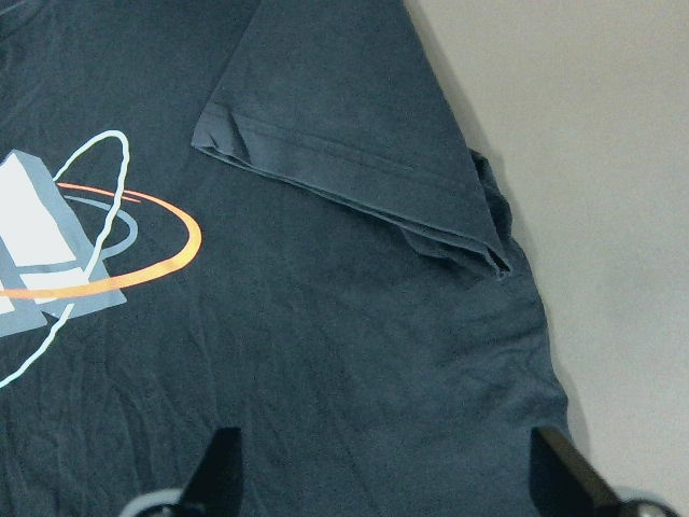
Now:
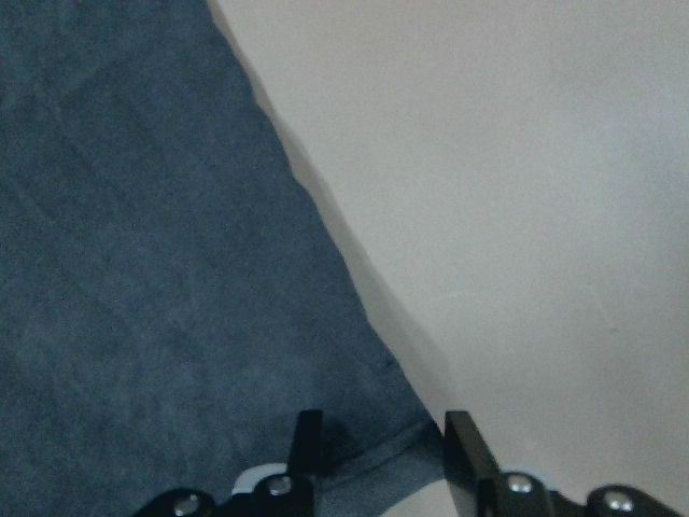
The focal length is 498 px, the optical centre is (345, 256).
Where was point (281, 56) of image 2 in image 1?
out of view
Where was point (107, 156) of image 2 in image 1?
out of view
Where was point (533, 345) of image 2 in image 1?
out of view
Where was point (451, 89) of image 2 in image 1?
out of view
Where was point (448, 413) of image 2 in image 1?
on the gripper
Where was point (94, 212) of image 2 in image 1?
out of view
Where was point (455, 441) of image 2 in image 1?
on the gripper
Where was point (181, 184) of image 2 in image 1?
out of view
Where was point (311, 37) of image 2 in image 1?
out of view
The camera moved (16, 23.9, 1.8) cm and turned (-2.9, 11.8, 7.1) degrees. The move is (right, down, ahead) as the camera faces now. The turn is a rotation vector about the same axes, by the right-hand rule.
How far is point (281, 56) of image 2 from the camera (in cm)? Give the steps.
In image 1: out of view, so can't triangulate
Estimated depth ≈ 18.2 cm
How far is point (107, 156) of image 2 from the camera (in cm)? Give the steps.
In image 1: out of view, so can't triangulate
Estimated depth ≈ 17.6 cm
